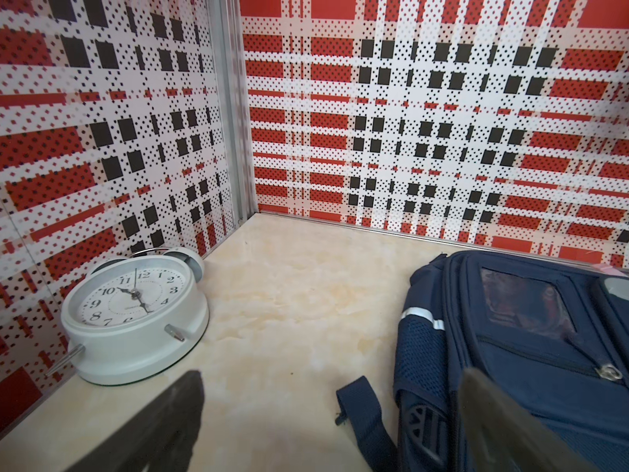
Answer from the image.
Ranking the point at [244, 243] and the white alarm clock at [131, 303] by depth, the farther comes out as the point at [244, 243].
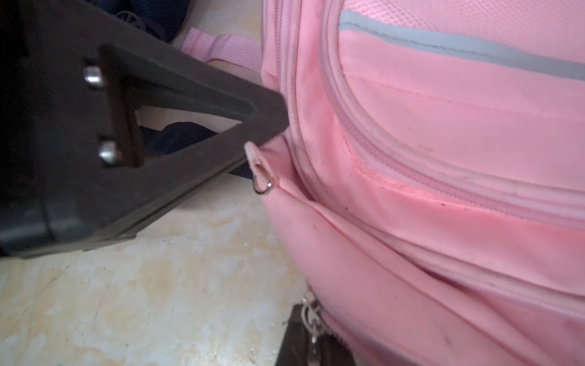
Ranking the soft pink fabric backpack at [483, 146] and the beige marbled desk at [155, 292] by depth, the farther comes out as the beige marbled desk.
